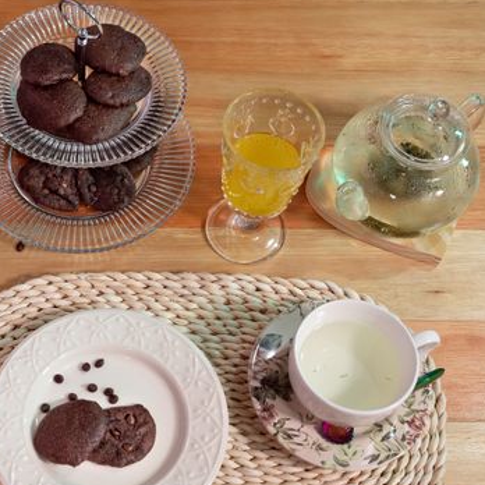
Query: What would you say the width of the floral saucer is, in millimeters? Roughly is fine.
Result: 139
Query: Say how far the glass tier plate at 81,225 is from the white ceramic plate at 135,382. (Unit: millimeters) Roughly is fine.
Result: 175
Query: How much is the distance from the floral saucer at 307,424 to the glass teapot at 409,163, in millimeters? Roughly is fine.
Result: 238
